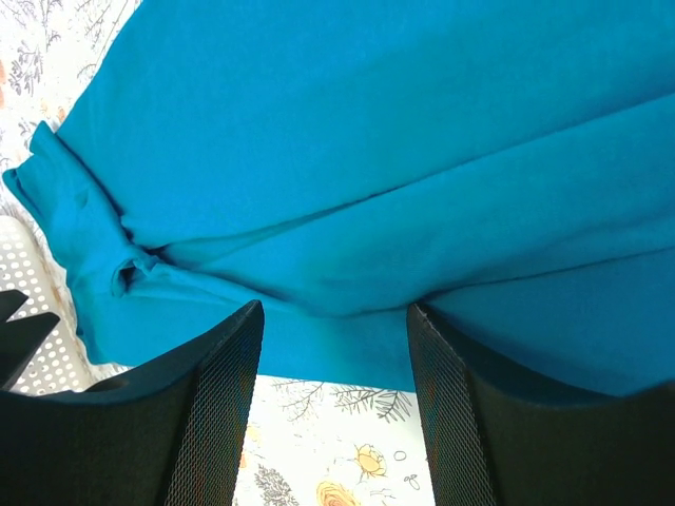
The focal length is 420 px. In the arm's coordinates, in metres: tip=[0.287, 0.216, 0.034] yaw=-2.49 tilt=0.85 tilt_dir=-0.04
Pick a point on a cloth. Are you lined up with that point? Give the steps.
Cloth: pixel (465, 157)
Spot straight below the gripper: (361, 295)
Gap right in the image ≈ 0.035 m
Gap up in the image ≈ 0.055 m
Image right, in the arm's axes = (cos(yaw), sin(yaw)) = (cos(-2.49), sin(-2.49)) = (-0.795, -0.606)
Image up, in the arm's axes = (-sin(yaw), cos(yaw)) = (0.606, -0.795)
Move = gap right × image right + gap up × image up = 0.035 × (-0.795, -0.606) + 0.055 × (0.606, -0.795) = (0.006, -0.065) m
Target = tip + move = (0.287, 0.216) + (0.006, -0.065) = (0.293, 0.151) m
Distance to move = √(0.006² + (-0.065)²) = 0.065 m
Lined up (within 0.02 m)? 0.065 ≥ 0.02, so no
